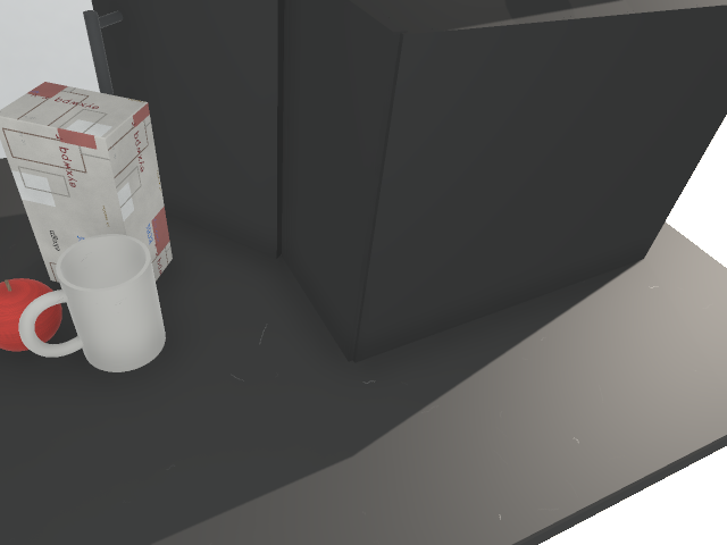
Tell me the distance from the camera to the box @ 85,169. Approx. 17.1 in
How far does the camera sit from the mug @ 103,315? Approx. 16.6 in
what is distance between pixel 507,181 and the mug @ 103,315 Approx. 12.5 in
How far is pixel 467,15 away from the box @ 85,169? Approx. 11.8 in
Pixel 436,30 and pixel 186,35: distance? Approx. 9.7 in
Find the distance between pixel 202,237 and the camera. Approx. 23.6 in
Which is at a greater distance from the camera, pixel 436,30 or pixel 186,35? Pixel 186,35
please estimate depth for pixel 507,181 Approx. 17.2 in
